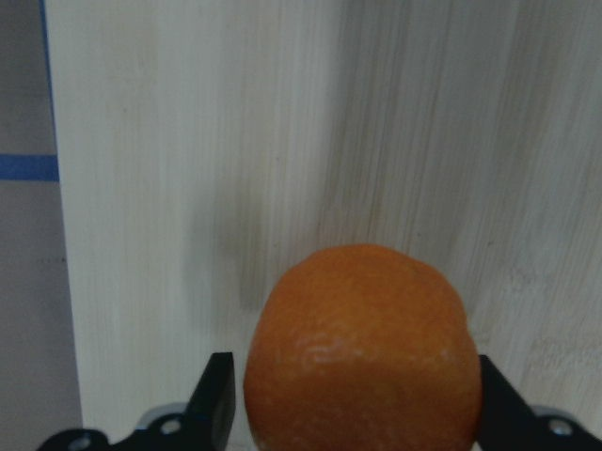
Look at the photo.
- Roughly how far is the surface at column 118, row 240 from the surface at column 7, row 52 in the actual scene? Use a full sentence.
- As the crow flies, the surface at column 118, row 240 to the surface at column 7, row 52 is 0.072 metres.
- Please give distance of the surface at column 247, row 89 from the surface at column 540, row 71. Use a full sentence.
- The actual distance between the surface at column 247, row 89 and the surface at column 540, row 71 is close to 0.098 metres.
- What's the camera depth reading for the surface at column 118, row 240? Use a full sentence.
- The camera sees the surface at column 118, row 240 at a depth of 0.161 metres.
